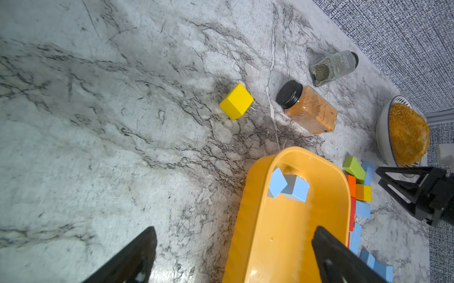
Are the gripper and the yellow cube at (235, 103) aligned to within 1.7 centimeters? No
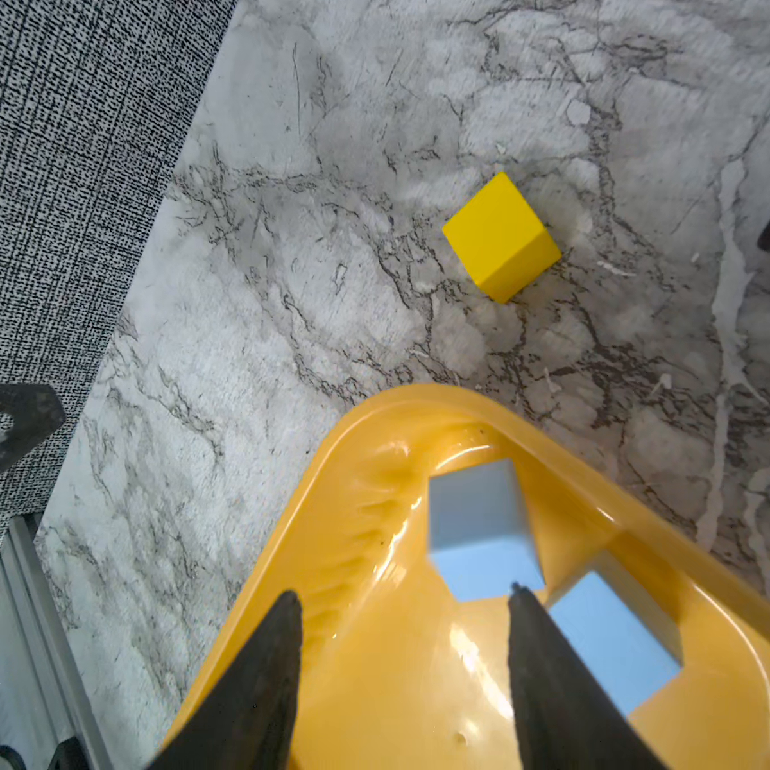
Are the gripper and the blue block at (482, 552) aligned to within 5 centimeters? Yes
